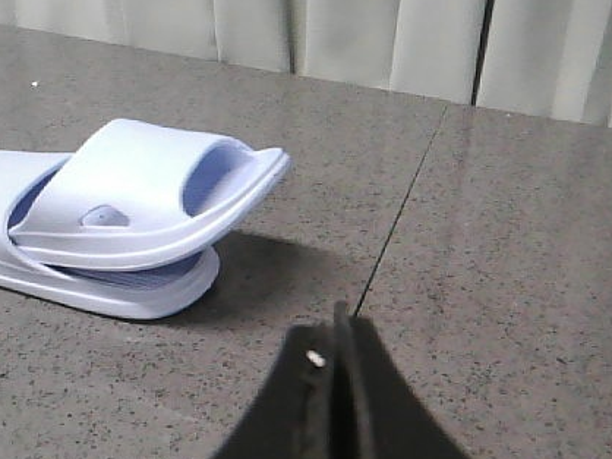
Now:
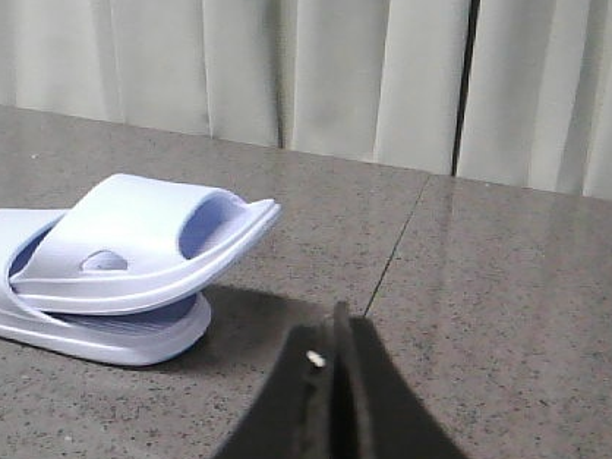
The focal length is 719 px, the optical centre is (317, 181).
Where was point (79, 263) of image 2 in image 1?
[79, 218]
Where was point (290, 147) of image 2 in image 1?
[302, 73]
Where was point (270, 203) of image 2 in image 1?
[278, 153]
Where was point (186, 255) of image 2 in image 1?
[190, 212]
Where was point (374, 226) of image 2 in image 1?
[388, 163]
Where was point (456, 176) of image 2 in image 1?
[475, 106]
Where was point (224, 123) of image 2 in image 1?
[233, 47]
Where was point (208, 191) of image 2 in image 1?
[213, 139]
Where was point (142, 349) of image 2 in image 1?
[148, 303]
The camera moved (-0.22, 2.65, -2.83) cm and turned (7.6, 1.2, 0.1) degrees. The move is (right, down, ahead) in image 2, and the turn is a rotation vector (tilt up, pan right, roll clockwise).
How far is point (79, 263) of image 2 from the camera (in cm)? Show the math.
In image 1: (79, 218)
Lens distortion: small
With the camera's turn undone = (79, 218) rotated by (-7.6, -1.2, -0.1) degrees = (58, 316)
Parallax in y = 316 - 263 = 53 px
Pixels from centre = 316 - 181 = 135 px
Depth = (focal length · move down - pixels from centre · move ahead) / parallax = (719 · 2.65 - 135 · (-2.83)) / 53 = (1905.35 - (-382.05)) / 53 = 2287.4 / 53 = 43.2 cm
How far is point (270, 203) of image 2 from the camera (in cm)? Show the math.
In image 1: (278, 153)
Lens distortion: small
With the camera's turn undone = (278, 153) rotated by (-7.6, -1.2, -0.1) degrees = (263, 249)
Parallax in y = 249 - 203 = 46 px
Pixels from centre = 249 - 181 = 68 px
Depth = (focal length · move down - pixels from centre · move ahead) / parallax = (719 · 2.65 - 68 · (-2.83)) / 46 = (1905.35 - (-192.44)) / 46 = 2097.79 / 46 = 45.6 cm
